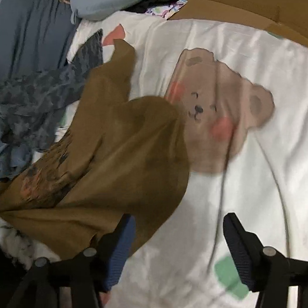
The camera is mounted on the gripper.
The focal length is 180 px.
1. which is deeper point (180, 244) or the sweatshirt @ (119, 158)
sweatshirt @ (119, 158)
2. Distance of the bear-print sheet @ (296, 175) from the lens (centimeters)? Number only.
17.4
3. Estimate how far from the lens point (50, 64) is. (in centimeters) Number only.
52.2
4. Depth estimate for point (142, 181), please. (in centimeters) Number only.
28.3
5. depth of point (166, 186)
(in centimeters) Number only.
26.2
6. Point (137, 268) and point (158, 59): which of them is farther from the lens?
point (158, 59)
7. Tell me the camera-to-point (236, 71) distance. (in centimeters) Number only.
24.9
